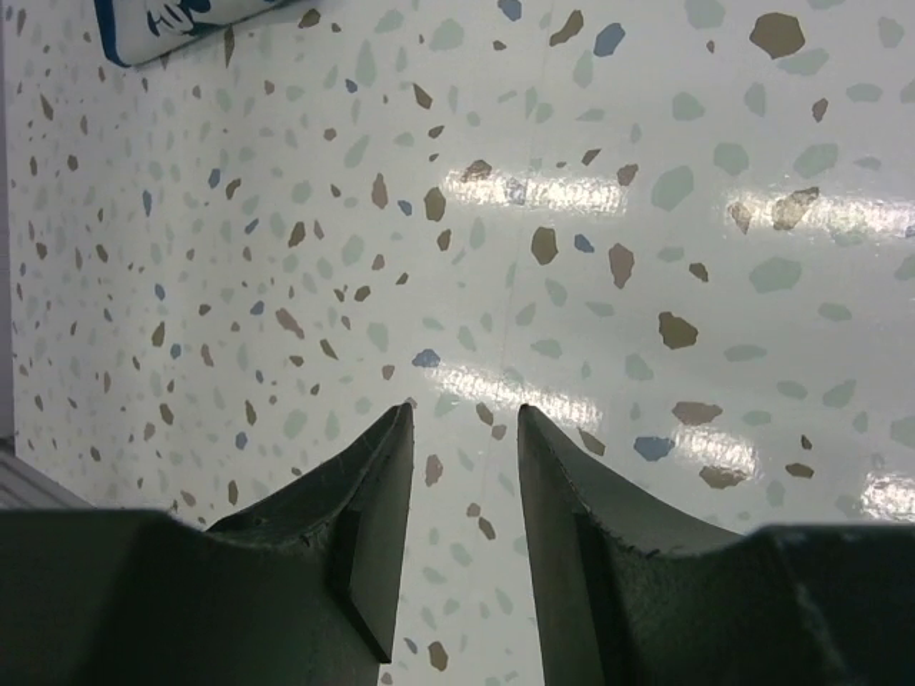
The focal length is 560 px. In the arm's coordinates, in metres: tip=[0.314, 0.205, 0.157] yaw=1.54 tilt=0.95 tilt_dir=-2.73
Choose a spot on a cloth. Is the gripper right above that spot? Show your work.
Cloth: at (140, 29)
Spot straight below the gripper: (621, 374)
Error right in the image ≈ -0.344 m
Error up in the image ≈ 0.241 m
Image right, in the arm's axes = (cos(yaw), sin(yaw)) = (cos(1.54), sin(1.54)) = (0.031, 1.000)
Image up, in the arm's axes = (-sin(yaw), cos(yaw)) = (-1.000, 0.031)
Move = error right × image right + error up × image up = -0.344 × (0.031, 1.000) + 0.241 × (-1.000, 0.031) = (-0.252, -0.337) m
Target = tip + move = (0.314, 0.205) + (-0.252, -0.337) = (0.062, -0.132) m
Length of the move = √((-0.252)² + (-0.337)²) = 0.421 m
Lined up (within 0.02 m)? 0.421 ≥ 0.02, so no
